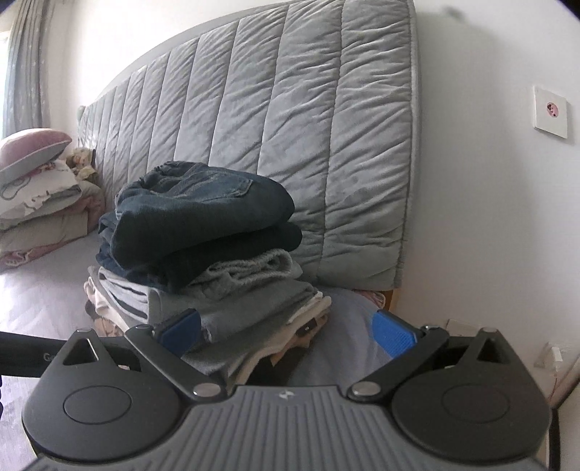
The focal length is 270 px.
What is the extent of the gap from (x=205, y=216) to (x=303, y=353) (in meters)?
0.219

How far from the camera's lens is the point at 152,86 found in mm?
655

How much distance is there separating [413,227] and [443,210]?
0.066 m

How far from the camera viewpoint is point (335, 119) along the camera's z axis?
0.391 meters

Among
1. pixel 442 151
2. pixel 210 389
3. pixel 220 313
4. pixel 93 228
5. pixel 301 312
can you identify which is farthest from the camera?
pixel 93 228

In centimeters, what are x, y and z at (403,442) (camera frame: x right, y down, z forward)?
(2.2, 3.8, 3.8)

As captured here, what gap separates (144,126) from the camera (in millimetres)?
684

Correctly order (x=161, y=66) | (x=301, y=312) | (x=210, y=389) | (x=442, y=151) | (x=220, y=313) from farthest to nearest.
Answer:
(x=161, y=66), (x=442, y=151), (x=301, y=312), (x=220, y=313), (x=210, y=389)

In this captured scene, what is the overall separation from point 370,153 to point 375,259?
0.528 ft

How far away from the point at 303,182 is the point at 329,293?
0.184 m

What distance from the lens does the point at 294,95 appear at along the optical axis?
0.424 metres

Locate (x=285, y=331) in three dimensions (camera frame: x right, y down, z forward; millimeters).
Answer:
(-2, 96, 290)

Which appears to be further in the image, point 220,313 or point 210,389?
point 220,313

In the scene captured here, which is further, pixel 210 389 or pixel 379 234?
pixel 379 234

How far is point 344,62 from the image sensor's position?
374mm

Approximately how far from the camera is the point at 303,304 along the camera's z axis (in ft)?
1.057

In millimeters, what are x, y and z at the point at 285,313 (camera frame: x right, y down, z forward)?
(-2, 77, 299)

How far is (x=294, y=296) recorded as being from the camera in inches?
12.28

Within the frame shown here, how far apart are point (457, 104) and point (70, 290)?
878mm

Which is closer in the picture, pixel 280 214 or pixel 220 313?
pixel 220 313

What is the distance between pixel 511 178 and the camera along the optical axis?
32.9 centimetres

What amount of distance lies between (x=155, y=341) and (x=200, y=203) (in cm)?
17.9

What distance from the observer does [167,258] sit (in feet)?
0.741
